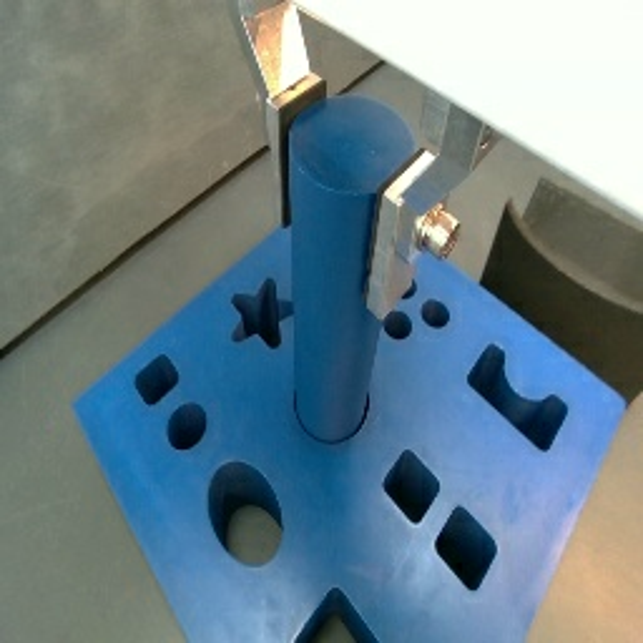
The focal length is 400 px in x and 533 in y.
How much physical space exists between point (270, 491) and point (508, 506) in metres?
0.119

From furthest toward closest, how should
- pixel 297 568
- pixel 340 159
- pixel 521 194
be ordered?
1. pixel 521 194
2. pixel 297 568
3. pixel 340 159

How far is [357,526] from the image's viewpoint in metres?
0.187

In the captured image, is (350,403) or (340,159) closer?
(340,159)

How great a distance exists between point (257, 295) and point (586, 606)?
0.231 m

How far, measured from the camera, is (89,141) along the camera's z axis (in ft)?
1.087

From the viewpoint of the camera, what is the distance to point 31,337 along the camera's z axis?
0.312 m

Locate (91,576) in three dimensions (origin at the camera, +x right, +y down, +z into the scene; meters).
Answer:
(-0.129, 0.110, 0.225)

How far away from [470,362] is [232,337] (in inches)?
5.68

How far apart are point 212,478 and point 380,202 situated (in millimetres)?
141

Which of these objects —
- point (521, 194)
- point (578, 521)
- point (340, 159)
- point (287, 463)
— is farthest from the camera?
point (521, 194)

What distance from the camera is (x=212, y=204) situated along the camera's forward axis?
38.9cm

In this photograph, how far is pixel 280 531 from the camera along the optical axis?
0.232 meters

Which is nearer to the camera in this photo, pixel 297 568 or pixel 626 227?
pixel 297 568

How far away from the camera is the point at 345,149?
4.73 inches

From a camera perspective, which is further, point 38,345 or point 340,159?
point 38,345

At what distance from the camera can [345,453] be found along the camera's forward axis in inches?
8.09

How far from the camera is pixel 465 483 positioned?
196mm

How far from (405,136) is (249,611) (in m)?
0.157

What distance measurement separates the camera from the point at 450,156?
0.104m

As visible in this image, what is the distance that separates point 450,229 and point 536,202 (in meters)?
0.286

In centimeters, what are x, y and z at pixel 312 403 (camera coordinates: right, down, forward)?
(-0.1, 2.8, 18.6)

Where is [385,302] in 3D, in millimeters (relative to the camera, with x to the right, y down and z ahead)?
(23, -5, 129)
